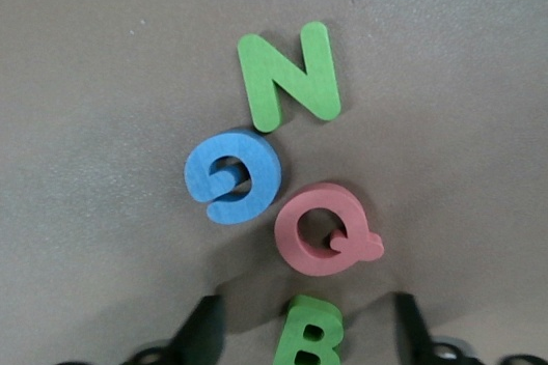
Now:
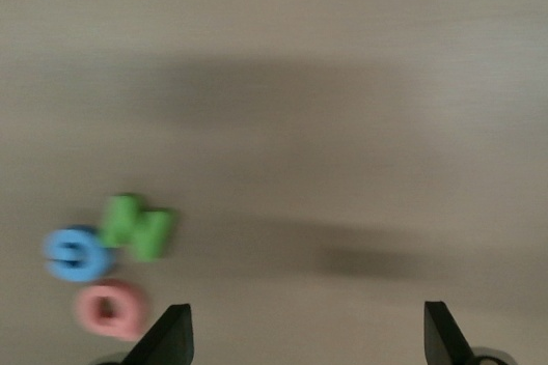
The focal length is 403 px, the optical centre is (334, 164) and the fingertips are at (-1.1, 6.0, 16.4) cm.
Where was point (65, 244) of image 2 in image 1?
[216, 164]
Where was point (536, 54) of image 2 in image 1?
out of view
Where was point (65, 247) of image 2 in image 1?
[217, 170]
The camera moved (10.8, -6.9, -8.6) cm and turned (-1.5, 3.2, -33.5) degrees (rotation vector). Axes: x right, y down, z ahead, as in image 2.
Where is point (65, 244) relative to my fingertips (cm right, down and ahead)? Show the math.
Same point in image 1: (216, 164)
Lens distortion: small
Without the rotation = (216, 164) rotated by (1.5, -3.2, 33.5) degrees = (215, 81)
Disparity in y = 81 - 244 = -163 px
Pixels from centre = 81 - 164 = -83 px
Depth = (focal length * move down - pixels from centre * move ahead) / disparity = (403 * (-6.9) - (-83) * (-8.6)) / (-163) = (-2780.7 - 713.8) / (-163) = -3494.5 / (-163) = 21.4 cm
Right of the camera = (x - centre x) * depth / focal length = (65 - 334) * 21.4 / 403 = -14.3 cm
Down from the camera = (y - centre y) * depth / focal length = (244 - 164) * 21.4 / 403 = 4.2 cm
From the fingertips = (right, down, depth) - fingertips = (-14.3, 4.2, 21.4) - (-1.1, 6.0, 16.4) = (-13.2, -1.8, 5.0) cm
Between the fingers? no
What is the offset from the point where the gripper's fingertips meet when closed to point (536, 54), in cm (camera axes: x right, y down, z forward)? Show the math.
Same point in image 1: out of view, so can't triangulate
Depth by eye ≈ 18.9 cm
Right of the camera = (x - centre x) * depth / focal length = (536 - 334) * 18.9 / 403 = 9.5 cm
Down from the camera = (y - centre y) * depth / focal length = (54 - 164) * 18.9 / 403 = -5.2 cm
From the fingertips = (right, down, depth) - fingertips = (9.5, -5.2, 18.9) - (-1.1, 6.0, 16.4) = (10.6, -11.2, 2.5) cm
Between the fingers? no
